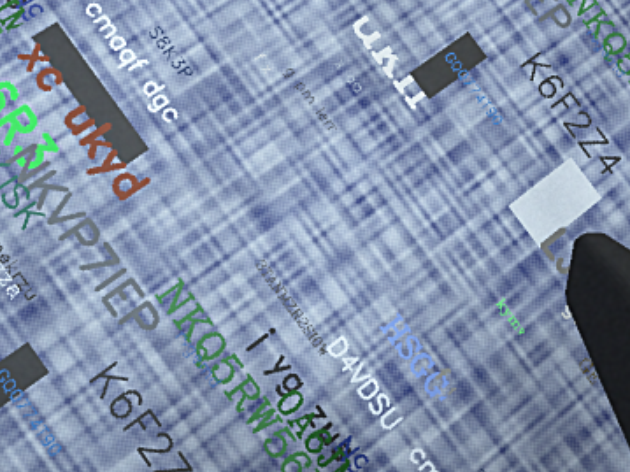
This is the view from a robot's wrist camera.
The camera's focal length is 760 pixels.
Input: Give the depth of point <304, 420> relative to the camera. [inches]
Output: ~11.4 inches.
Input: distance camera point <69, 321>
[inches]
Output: ~11.0 inches.
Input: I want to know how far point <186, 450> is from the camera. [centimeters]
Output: ~28.1 centimeters.
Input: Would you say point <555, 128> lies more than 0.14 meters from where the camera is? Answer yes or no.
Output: Yes.
